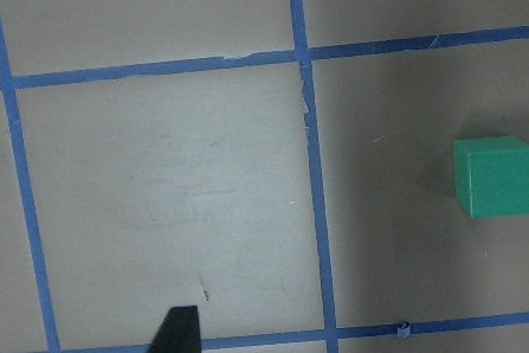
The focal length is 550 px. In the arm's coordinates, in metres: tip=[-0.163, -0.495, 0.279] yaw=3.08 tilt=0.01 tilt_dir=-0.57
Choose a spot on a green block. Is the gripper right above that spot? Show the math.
Green block: pixel (495, 168)
Going straight down, the gripper lands at: (341, 151)
Offset right in the picture ~ 0.110 m
Offset up in the picture ~ -0.006 m
Picture right, in the arm's axes = (cos(yaw), sin(yaw)) = (cos(3.08), sin(3.08)) = (-0.998, 0.062)
Picture up, in the arm's axes = (-sin(yaw), cos(yaw)) = (-0.062, -0.998)
Move = offset right * picture right + offset up * picture up = 0.110 * (-0.998, 0.062) + (-0.006) * (-0.062, -0.998) = (-0.109, 0.013) m
Goal = tip + move = (-0.163, -0.495) + (-0.109, 0.013) = (-0.272, -0.482) m
Length of the move = sqrt((-0.109)**2 + 0.013**2) = 0.110 m
Lined up (within 0.02 m)? 0.110 >= 0.02, so no
